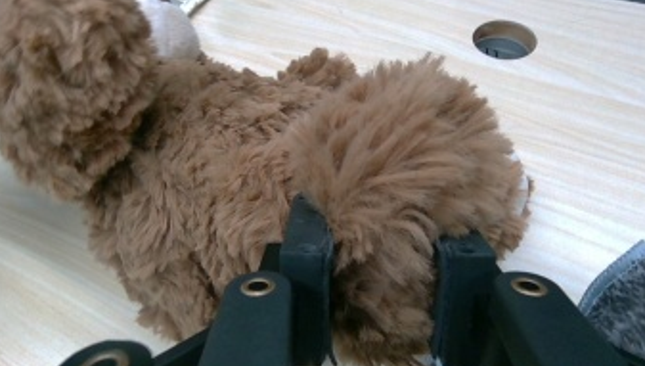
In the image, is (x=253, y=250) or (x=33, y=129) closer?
(x=253, y=250)

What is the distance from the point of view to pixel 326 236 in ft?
0.284

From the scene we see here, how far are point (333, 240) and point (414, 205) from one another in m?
0.019

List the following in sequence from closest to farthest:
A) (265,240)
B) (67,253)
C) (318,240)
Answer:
1. (318,240)
2. (265,240)
3. (67,253)

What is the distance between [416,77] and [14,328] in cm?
26.6

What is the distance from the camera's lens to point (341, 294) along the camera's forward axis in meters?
0.090

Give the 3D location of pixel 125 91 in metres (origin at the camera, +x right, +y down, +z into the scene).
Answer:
(-0.067, -0.031, 0.143)

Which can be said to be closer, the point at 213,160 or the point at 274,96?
the point at 213,160

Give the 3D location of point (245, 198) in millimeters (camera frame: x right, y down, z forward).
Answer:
(-23, 5, 125)

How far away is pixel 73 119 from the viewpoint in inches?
5.50

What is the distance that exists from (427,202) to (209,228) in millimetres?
74

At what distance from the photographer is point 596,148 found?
0.869ft

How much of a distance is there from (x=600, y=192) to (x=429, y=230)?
0.710 ft

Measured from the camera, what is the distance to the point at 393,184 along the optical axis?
0.091 meters

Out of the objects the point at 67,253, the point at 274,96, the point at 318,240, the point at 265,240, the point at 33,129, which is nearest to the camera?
the point at 318,240

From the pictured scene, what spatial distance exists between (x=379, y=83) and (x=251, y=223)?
0.054 metres

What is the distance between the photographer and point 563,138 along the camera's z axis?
0.272m

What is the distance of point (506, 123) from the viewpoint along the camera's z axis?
0.285m

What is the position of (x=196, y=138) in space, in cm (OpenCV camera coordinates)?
(-4.9, -1.7, 16.2)

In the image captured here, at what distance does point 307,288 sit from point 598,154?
10.22 inches

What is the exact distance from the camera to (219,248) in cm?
12.7

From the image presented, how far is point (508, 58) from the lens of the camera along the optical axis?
326 mm
